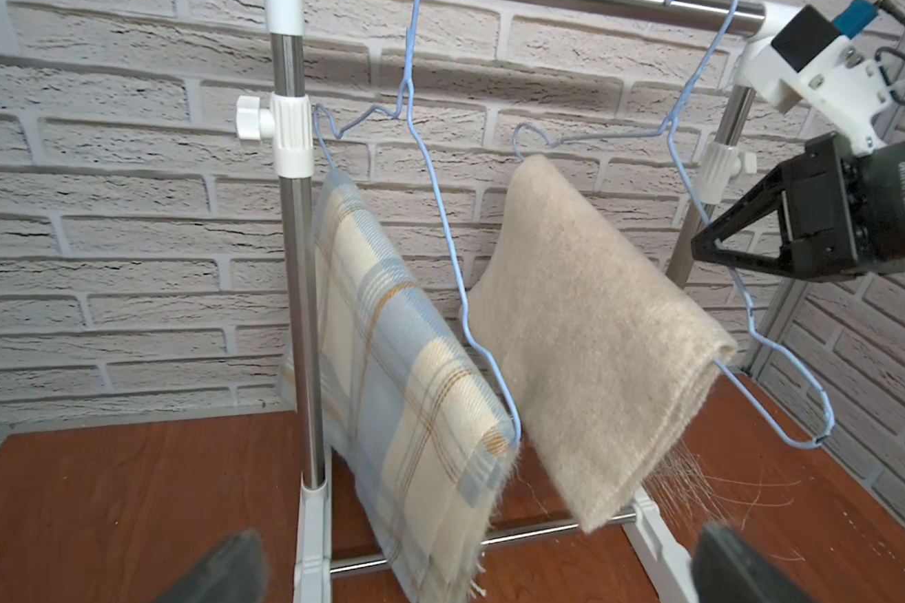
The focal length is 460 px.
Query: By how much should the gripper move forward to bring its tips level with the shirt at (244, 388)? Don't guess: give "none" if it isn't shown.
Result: none
Query: Point to a beige scarf, then give the depth in cm. Don't guess: give "none" if it isn't shown.
Result: (596, 323), 32.8 cm
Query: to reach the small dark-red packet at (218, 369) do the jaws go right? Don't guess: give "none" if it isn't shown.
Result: none
